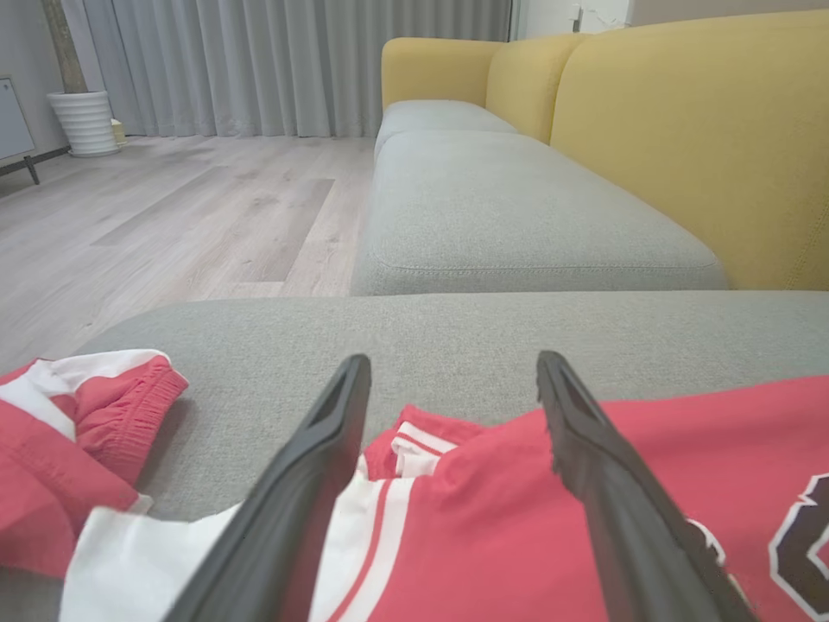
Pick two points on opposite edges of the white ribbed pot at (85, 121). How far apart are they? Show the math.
True size: about 28.7 cm
Edges: (63, 127), (111, 116)
Apparent size = sqrt((111 - 63)^2 + (127 - 116)^2) = 49 px
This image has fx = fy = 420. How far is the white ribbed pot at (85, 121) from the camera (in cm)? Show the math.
Depth = focal length * true size / apparent size = 420 * 28.7 / 49 = 246.0 cm
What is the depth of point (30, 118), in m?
2.340
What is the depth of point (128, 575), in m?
0.163
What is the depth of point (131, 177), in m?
2.196
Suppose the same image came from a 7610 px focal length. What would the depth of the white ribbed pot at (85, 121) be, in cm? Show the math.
Depth = focal length * true size / apparent size = 7610 * 28.7 / 49 = 4457.3 cm
